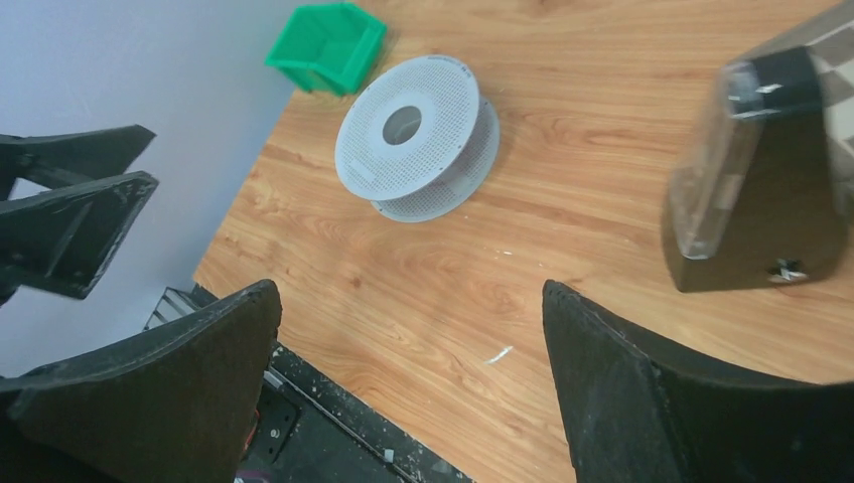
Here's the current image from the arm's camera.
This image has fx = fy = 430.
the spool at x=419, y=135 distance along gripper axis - 32.1cm
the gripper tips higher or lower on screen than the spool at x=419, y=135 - lower
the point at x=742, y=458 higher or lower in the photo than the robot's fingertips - lower
